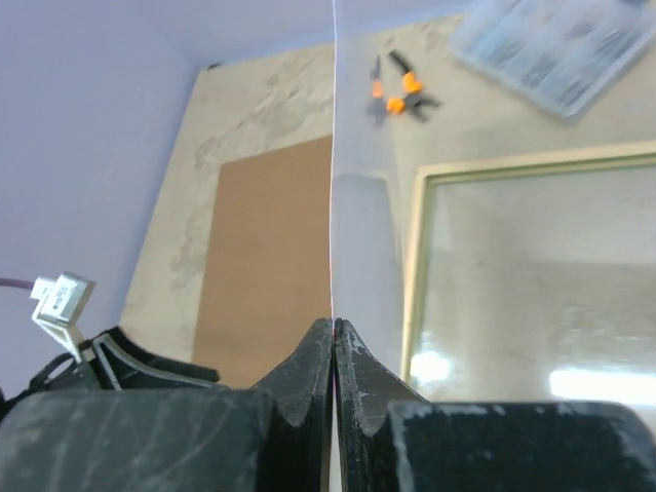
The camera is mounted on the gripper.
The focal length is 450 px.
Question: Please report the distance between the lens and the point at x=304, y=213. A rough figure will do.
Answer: Looks like 66 cm.

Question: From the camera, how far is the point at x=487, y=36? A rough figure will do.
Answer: It's about 57 cm away.

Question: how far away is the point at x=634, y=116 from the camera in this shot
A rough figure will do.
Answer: Roughly 47 cm.

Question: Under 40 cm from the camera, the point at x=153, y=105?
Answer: no

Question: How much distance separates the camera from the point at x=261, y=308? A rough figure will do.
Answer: The point at x=261, y=308 sits about 65 cm away.

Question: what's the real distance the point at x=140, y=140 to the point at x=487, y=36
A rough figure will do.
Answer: Just about 63 cm.

